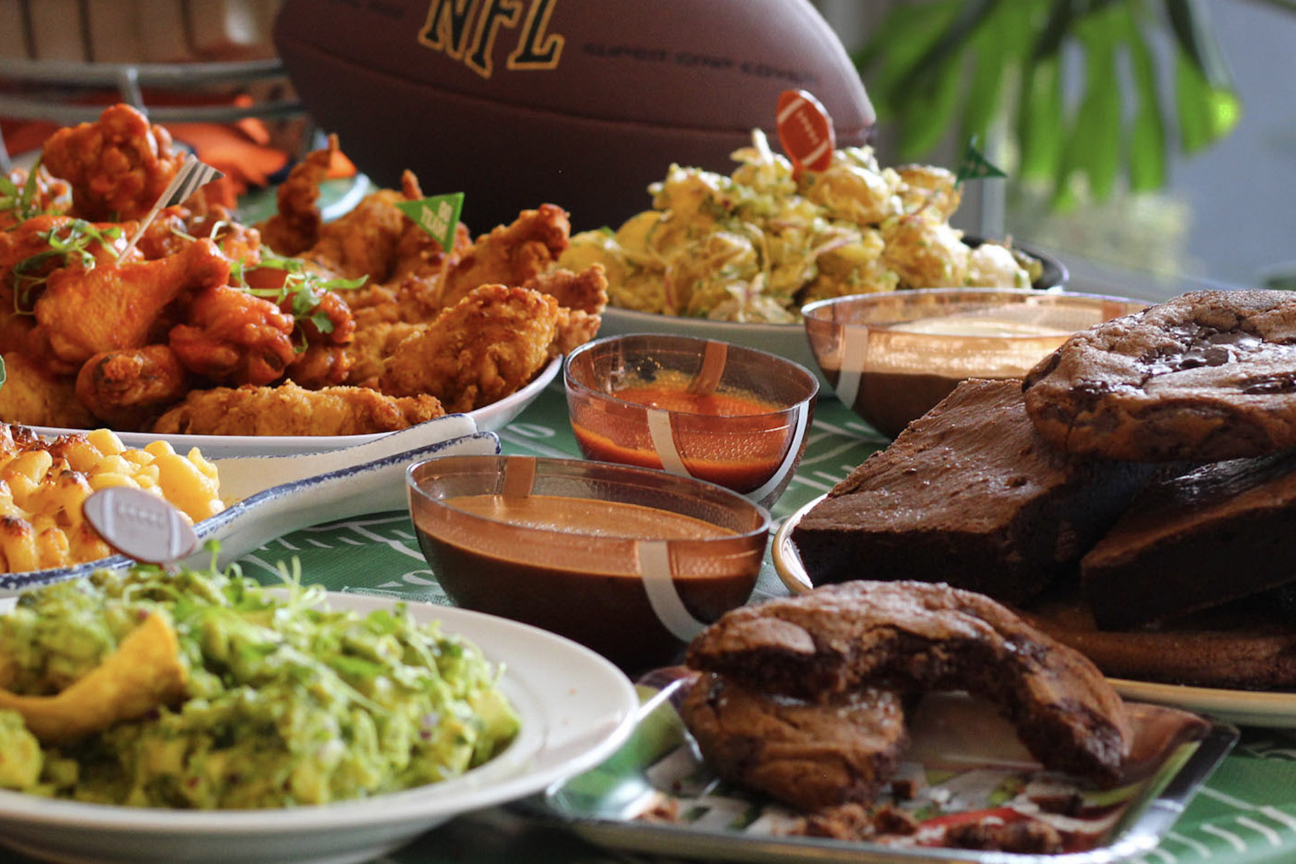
farthest of the platter of fried chicken at (130, 303) and the metal tray at (950, 782) = the platter of fried chicken
camera-to-metal serving spoon at (232, 529) distance = 94.8 centimeters
